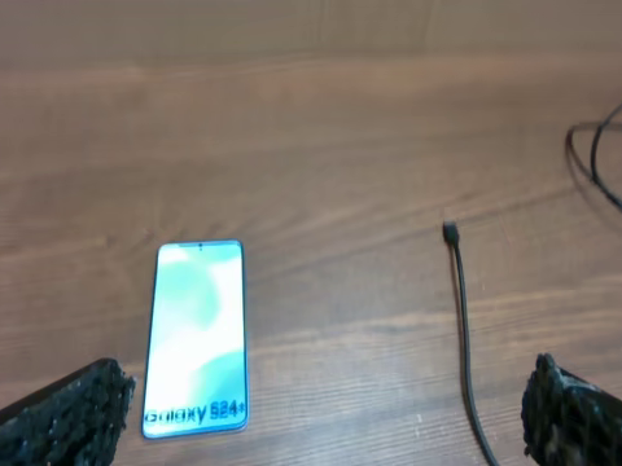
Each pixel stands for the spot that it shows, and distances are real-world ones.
From pixel (184, 194) to pixel (467, 409) it is thirty-two centimetres.
Judging by eye, pixel (320, 338) is thirty-five centimetres from the camera.
The distance between the camera and pixel (419, 27) comes out to fifty-six centimetres.
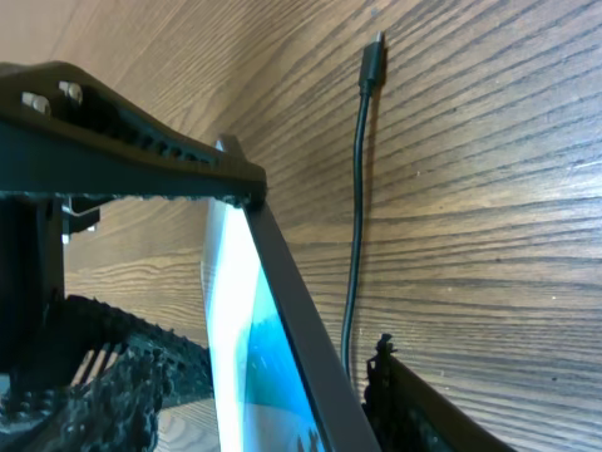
From pixel (385, 180) to pixel (413, 129) it is three centimetres.
Judging by eye, pixel (29, 219) is fourteen centimetres from the camera.
The distance between the camera and pixel (385, 180) comes out to twenty-two centimetres.
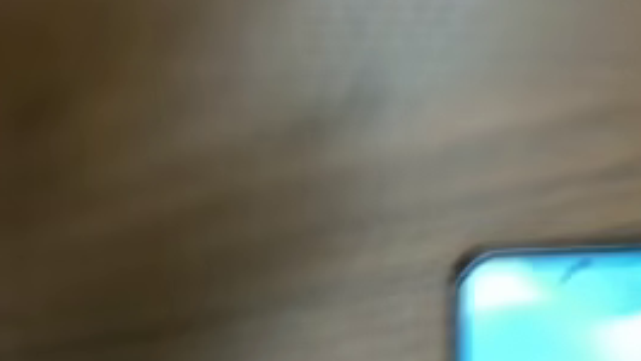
From pixel (251, 51) to pixel (210, 176) it is four centimetres.
Judging by eye, pixel (210, 176) is twenty-three centimetres from the camera.
The distance between the camera and pixel (100, 220) comes out to twenty-three centimetres.
